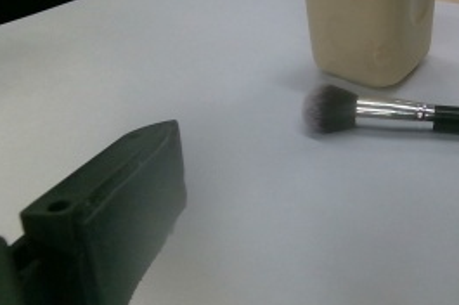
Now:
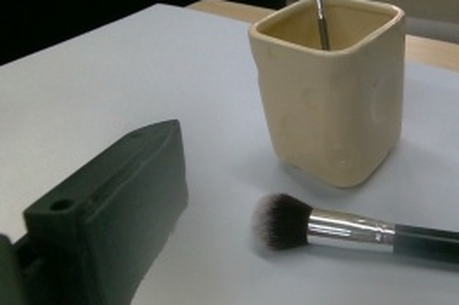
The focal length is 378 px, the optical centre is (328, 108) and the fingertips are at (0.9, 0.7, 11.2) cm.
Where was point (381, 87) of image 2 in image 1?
out of view
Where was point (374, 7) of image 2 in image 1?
out of view
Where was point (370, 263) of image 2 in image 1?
[413, 139]
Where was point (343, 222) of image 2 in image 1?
[388, 104]
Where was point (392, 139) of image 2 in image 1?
[424, 49]
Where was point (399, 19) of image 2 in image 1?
out of view
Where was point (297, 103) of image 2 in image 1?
[344, 0]
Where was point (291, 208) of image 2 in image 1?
[340, 94]
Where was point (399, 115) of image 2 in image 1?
[430, 28]
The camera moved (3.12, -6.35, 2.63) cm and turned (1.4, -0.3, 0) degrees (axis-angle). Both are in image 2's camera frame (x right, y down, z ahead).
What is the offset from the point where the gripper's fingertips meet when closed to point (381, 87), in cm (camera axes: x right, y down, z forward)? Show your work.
Same point in image 1: out of view, so can't triangulate
Depth ≈ 23.7 cm
Right of the camera = (x - centre x) × depth / focal length = (381 - 328) × 23.7 / 378 = 3.3 cm
Down from the camera = (y - centre y) × depth / focal length = (87 - 108) × 23.7 / 378 = -1.3 cm
Offset = (right, down, depth) - fingertips = (3.3, -1.3, 23.7) - (0.9, 0.7, 11.2) = (2.4, -2.0, 12.5) cm
Between the fingers? no
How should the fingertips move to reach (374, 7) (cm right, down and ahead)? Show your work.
Same point in image 1: out of view, so can't triangulate
Depth ≈ 25.6 cm
Right of the camera = (x - centre x) × depth / focal length = (374 - 328) × 25.6 / 378 = 3.1 cm
Down from the camera = (y - centre y) × depth / focal length = (7 - 108) × 25.6 / 378 = -6.8 cm
Offset = (right, down, depth) - fingertips = (3.1, -6.8, 25.6) - (0.9, 0.7, 11.2) = (2.2, -7.5, 14.4) cm
Between the fingers? no
